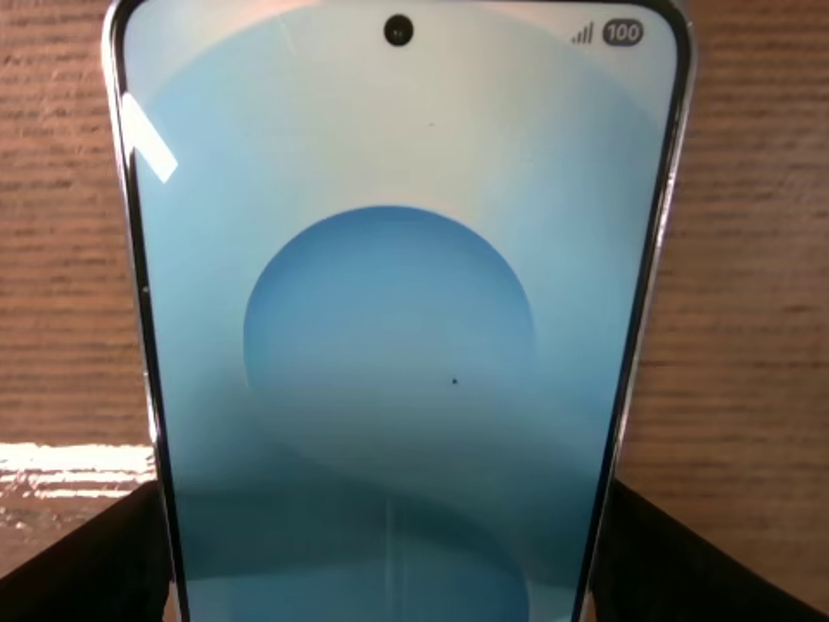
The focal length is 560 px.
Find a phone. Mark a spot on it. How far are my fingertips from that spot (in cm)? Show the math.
Where the fingertips would meet: at (377, 511), depth ≈ 9.5 cm
Phone: at (399, 158), depth ≈ 7.3 cm
Forward = object depth - fingertip depth = 7.3 - 9.5 = -2.2 cm
Right of the fingertips ≈ 0.3 cm
Down from the fingertips ≈ -5.4 cm
Total distance = √(forward² + right² + down²) = √((-2.2)² + 0.3² + (-5.4)²) = 5.8 cm
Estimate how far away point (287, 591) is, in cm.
9.4
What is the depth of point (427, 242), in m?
0.076
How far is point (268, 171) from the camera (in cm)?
7.4
